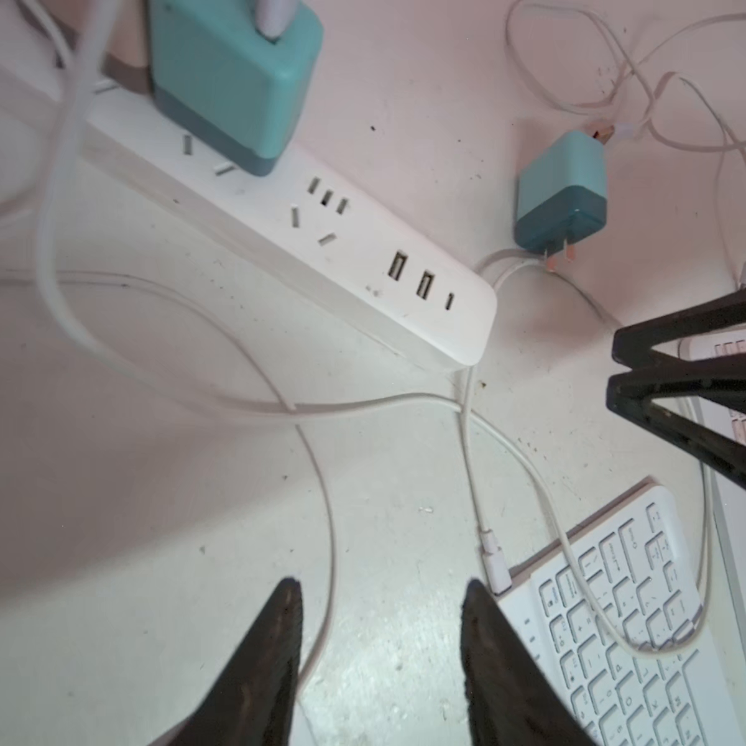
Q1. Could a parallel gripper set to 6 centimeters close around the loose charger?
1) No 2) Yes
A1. 2

